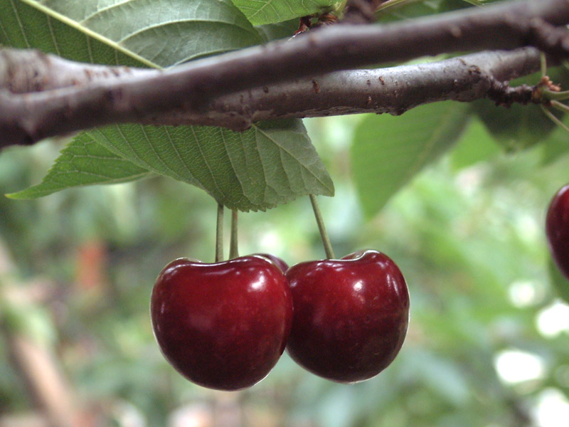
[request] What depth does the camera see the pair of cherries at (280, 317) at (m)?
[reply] 0.156
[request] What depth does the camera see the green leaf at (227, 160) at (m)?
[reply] 0.157
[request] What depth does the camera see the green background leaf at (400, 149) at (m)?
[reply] 0.237
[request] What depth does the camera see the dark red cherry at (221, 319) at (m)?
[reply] 0.152
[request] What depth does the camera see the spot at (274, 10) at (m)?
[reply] 0.160
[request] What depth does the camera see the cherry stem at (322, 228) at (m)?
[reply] 0.175
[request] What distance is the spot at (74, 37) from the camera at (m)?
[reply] 0.151
